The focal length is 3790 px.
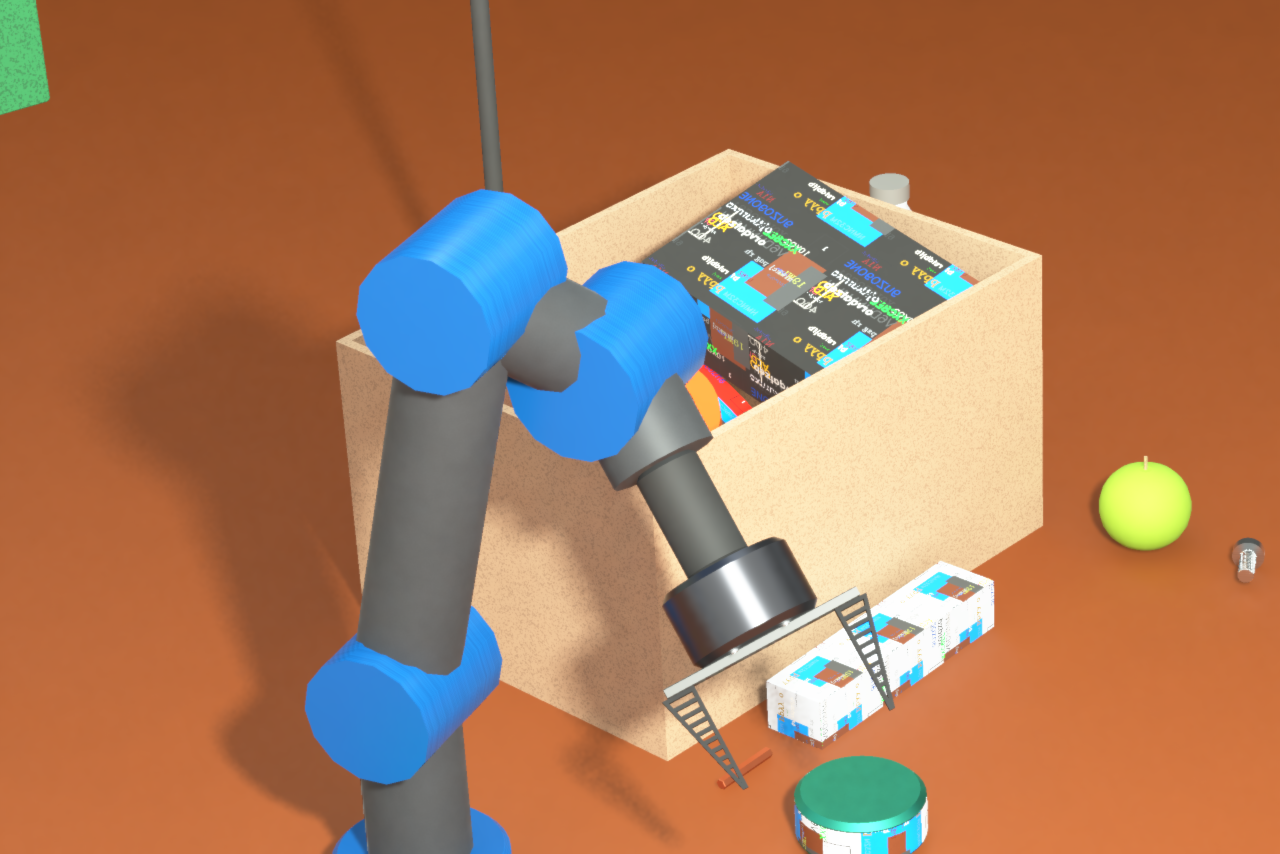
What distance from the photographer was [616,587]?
249.2 cm

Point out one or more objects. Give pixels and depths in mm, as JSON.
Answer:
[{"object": "can", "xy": [861, 807], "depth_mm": 2404}]

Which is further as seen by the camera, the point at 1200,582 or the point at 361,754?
the point at 1200,582

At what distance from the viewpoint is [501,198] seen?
7.143 ft

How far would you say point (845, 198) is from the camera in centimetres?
273.4

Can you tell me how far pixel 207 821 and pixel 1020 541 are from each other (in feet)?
2.113

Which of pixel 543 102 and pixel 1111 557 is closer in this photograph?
pixel 1111 557

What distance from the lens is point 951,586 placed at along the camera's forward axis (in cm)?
262.9

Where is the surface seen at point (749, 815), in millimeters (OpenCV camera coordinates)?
(71, 253, 2464)

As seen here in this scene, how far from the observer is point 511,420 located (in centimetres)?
250.2

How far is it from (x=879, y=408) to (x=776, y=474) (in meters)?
0.105

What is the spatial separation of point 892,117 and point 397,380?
1.318 m

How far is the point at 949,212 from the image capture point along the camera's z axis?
324.8 centimetres

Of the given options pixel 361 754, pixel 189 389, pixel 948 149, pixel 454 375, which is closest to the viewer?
pixel 454 375

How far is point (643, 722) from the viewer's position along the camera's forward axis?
99.52 inches

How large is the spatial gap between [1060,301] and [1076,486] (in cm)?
30.6

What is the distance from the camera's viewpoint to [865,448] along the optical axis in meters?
2.583

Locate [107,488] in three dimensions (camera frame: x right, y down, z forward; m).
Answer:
(-0.407, 0.047, 2.898)
